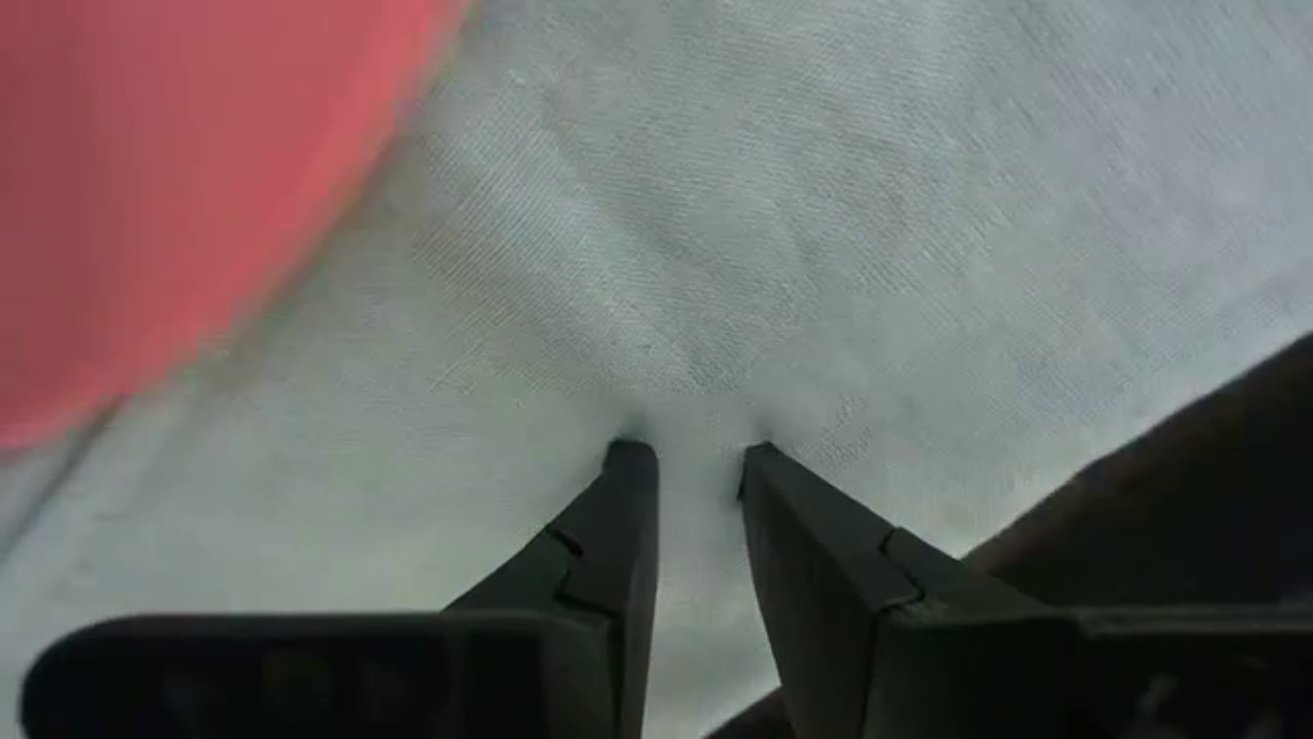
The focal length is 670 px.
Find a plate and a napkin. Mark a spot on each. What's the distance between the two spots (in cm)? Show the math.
Plate: pixel (187, 187), depth: about 8.5 cm
Napkin: pixel (821, 228), depth: about 8.9 cm
Difference across the image: about 8.2 cm
Depth difference = 8.9 - 8.5 = 0.4 cm
Total distance = sqrt(difference across the image^2 + depth difference^2) = sqrt(8.2^2 + 0.4^2) = 8.2 cm
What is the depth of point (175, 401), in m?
0.101
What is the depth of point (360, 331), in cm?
9.6
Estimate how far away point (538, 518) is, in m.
0.109
